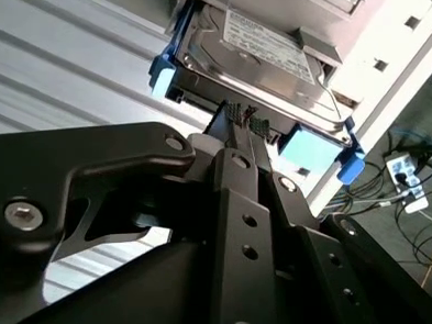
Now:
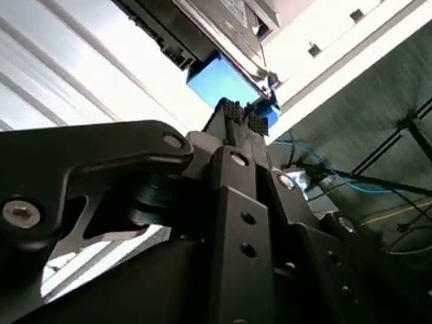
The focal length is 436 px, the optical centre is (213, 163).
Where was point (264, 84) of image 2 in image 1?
[343, 134]
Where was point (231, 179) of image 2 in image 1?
on the gripper
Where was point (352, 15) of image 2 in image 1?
[407, 24]
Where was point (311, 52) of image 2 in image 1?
[378, 67]
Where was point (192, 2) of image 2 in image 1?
[266, 91]
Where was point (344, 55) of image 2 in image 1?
[411, 60]
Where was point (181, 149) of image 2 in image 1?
on the gripper
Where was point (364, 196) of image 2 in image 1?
out of view
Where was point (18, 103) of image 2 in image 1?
hidden
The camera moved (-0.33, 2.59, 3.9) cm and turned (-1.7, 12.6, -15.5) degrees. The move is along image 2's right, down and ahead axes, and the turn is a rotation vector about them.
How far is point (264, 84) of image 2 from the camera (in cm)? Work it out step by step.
Match in image 1: (343, 134)
Lens distortion: small
Corrected for the turn = (343, 134) rotated by (1.7, -12.6, 15.5) degrees = (249, 144)
Shift in y = 144 − 84 = 60 px
Pixels from centre = 144 − 163 = -19 px
Depth = (focal length × move down − pixels from centre × move ahead) / shift = (436 × 2.59 − (-19) × 3.9) / 60 = (1129.24 − (-74.1)) / 60 = 1203.34 / 60 = 20.1 cm
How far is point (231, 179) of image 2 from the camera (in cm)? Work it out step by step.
Match in image 1: it moves with the camera, so can't triangulate
Depth by eye ≈ 10.9 cm
